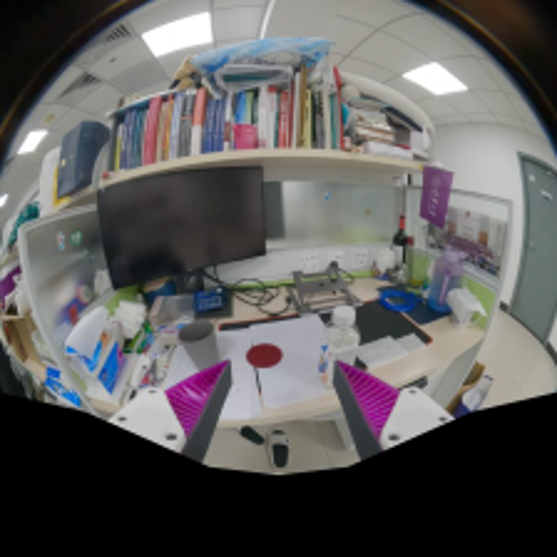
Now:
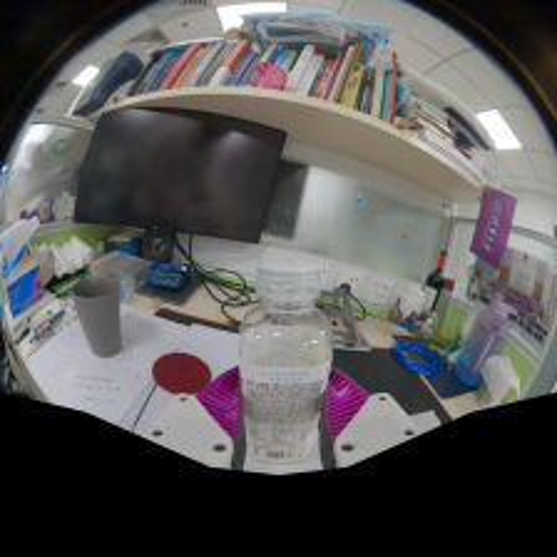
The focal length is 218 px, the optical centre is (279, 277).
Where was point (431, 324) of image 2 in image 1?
[403, 273]
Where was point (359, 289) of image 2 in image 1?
[344, 262]
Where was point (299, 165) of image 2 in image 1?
[274, 183]
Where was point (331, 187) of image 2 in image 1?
[303, 192]
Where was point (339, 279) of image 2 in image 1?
[328, 259]
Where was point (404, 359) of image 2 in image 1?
[388, 304]
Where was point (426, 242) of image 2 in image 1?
[386, 210]
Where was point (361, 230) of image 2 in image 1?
[334, 218]
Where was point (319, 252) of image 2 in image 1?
[308, 244]
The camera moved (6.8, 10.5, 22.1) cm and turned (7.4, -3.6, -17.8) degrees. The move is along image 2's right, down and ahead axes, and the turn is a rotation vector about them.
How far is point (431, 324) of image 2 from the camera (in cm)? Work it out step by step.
In image 1: (403, 273)
Lens distortion: too large to triangulate
Estimated depth ≈ 51.3 cm
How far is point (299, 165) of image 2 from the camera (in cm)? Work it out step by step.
In image 1: (274, 183)
Lens distortion: too large to triangulate
Estimated depth ≈ 59.5 cm
